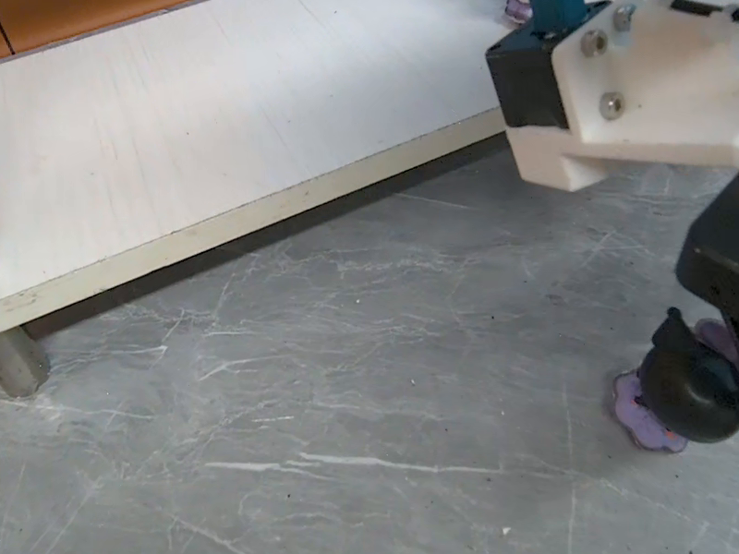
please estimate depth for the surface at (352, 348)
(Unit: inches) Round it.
12 inches.
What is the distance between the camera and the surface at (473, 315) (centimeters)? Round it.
31 centimeters.
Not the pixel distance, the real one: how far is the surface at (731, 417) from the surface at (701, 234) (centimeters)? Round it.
11 centimeters.
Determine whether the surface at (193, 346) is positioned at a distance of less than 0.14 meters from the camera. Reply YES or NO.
NO.
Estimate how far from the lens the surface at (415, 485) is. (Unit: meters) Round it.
0.26 meters.
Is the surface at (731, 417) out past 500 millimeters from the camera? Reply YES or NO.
NO.
